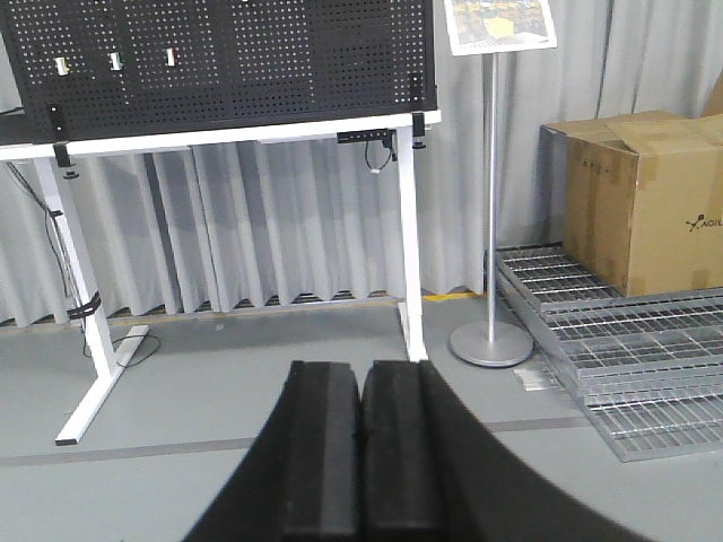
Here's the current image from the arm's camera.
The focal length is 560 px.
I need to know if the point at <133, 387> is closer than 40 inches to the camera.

no

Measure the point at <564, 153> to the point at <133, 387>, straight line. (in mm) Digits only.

1833

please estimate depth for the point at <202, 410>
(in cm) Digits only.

171.2

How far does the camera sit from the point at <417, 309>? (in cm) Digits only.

183.8

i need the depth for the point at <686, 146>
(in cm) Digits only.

161.5

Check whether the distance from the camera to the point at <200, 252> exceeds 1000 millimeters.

yes

